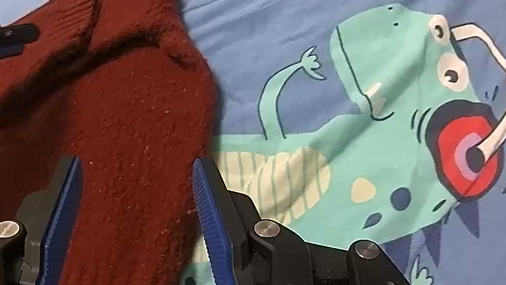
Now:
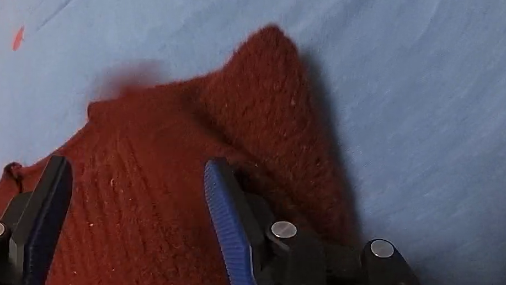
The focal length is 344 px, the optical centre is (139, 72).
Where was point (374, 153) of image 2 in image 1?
out of view
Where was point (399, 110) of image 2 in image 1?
out of view
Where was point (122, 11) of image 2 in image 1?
out of view
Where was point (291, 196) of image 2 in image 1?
out of view
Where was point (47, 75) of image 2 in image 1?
out of view
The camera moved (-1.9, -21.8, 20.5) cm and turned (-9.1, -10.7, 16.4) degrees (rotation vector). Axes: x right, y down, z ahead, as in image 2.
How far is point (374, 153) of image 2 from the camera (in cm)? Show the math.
Match in image 1: out of view, so can't triangulate
Depth by eye ~ 12.2 cm
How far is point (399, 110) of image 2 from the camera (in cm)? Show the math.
Match in image 1: out of view, so can't triangulate
Depth by eye ~ 11.8 cm
